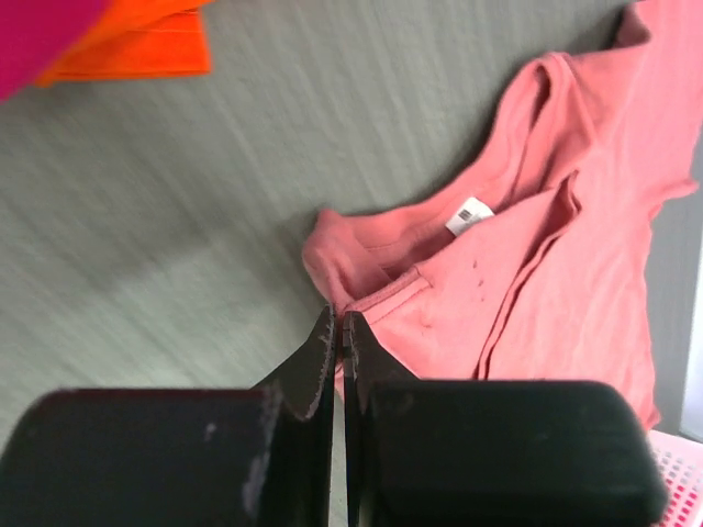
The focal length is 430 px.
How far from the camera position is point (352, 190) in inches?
7.87

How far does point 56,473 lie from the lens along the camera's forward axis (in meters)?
0.03

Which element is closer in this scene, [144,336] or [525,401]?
[525,401]

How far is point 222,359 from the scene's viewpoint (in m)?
0.19

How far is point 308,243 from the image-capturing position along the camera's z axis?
189mm

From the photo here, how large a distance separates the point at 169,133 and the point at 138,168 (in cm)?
1.6

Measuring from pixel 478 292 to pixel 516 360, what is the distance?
0.292ft

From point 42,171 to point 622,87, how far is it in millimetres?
308

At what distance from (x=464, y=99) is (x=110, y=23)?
0.17 meters

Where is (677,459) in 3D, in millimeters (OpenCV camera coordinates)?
(439, 262, 576)

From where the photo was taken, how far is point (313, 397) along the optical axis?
0.08 meters

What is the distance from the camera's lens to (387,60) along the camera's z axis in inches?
7.51

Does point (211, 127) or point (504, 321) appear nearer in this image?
point (211, 127)

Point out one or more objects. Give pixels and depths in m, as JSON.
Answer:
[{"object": "orange cloth", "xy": [132, 49], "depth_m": 0.129}, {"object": "collar", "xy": [394, 294], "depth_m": 0.205}]

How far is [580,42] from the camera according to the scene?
0.27m

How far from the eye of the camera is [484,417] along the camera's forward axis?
1.30 inches

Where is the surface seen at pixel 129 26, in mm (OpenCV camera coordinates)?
(-63, -68, 121)

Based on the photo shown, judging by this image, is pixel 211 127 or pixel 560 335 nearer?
pixel 211 127
